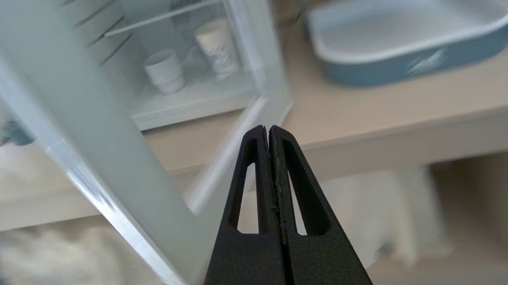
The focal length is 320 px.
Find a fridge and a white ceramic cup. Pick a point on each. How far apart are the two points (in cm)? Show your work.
Fridge: at (113, 21), depth ≈ 72.3 cm
White ceramic cup: at (214, 37), depth ≈ 63.2 cm
Gap in the image plane ≈ 24.7 cm
Depth gap = 72.3 − 63.2 = 9.1 cm
Total distance = √(gap in the image plane² + depth gap²) = √(24.7² + 9.1²) = 26.3 cm
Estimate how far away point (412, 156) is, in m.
0.543
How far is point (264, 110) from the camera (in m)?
0.535
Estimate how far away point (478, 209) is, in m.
0.863
